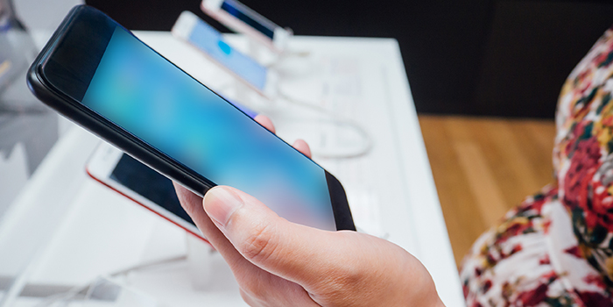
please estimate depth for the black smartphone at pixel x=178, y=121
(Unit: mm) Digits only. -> 197
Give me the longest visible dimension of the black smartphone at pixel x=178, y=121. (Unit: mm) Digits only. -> 145
